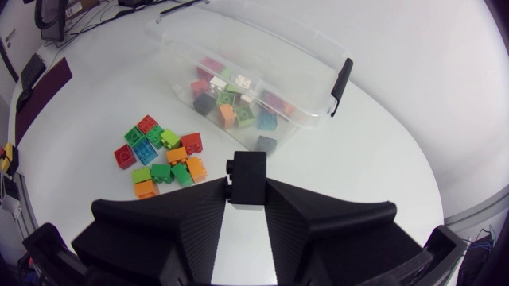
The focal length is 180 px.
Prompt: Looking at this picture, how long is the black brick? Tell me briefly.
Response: 30 mm.

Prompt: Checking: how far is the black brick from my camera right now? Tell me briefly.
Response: Estimated at 97 mm.

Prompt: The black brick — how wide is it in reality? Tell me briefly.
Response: 20 mm, roughly.

